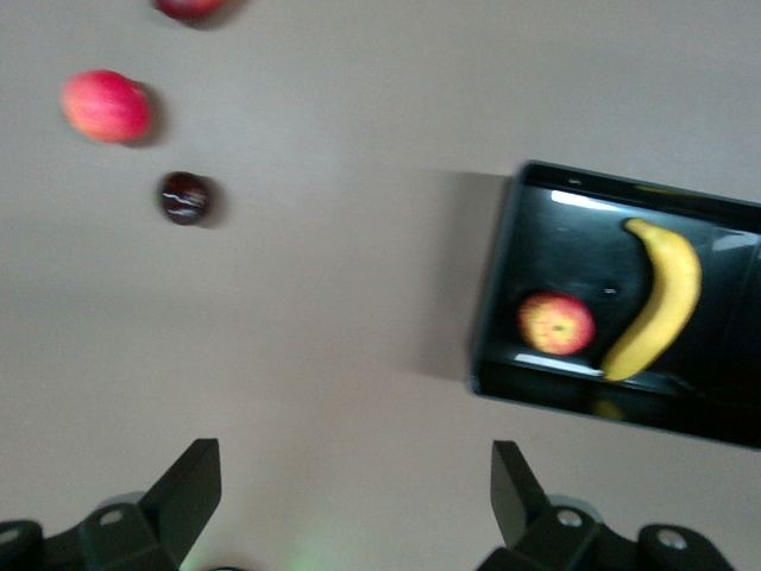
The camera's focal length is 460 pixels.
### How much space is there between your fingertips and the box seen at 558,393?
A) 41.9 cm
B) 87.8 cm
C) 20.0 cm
A) 41.9 cm

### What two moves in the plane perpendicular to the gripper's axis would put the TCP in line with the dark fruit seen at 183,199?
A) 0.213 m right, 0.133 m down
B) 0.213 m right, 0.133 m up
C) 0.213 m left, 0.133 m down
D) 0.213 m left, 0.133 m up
D) 0.213 m left, 0.133 m up

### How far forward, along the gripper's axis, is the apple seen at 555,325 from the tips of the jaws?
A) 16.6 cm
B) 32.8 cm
B) 32.8 cm

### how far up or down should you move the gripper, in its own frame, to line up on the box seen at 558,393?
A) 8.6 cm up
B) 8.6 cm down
B) 8.6 cm down

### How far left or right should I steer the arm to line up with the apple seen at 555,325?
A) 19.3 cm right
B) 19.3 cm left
A) 19.3 cm right

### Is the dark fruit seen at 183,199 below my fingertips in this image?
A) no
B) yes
A) no

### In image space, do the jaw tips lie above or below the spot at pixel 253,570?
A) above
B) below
A) above

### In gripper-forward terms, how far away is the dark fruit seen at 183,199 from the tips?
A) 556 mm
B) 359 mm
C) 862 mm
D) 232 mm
B) 359 mm

